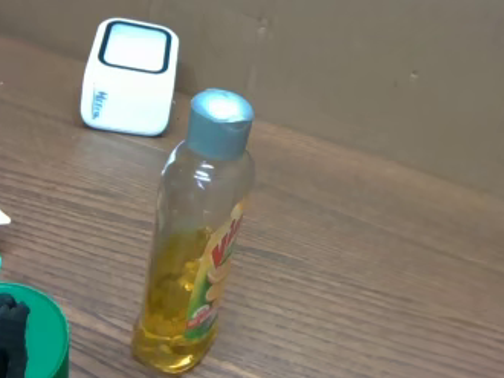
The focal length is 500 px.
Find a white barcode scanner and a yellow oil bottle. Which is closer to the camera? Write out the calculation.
White barcode scanner: at (129, 77), depth ~ 50.6 cm
Yellow oil bottle: at (197, 242), depth ~ 24.6 cm
Comparison: 24.6 < 50.6
Answer: yellow oil bottle
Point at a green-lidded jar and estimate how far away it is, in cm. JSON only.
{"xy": [48, 352], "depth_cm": 18.8}
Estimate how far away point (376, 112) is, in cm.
61.9
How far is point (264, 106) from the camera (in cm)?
65.0
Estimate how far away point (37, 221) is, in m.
0.373
